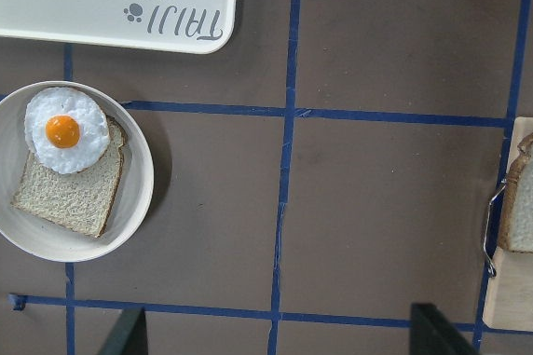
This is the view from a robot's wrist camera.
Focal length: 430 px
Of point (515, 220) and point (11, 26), point (515, 220) is higher.
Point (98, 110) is 0.025 m above the tabletop.
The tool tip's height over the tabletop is 0.327 m.
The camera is 0.477 m above the tabletop.
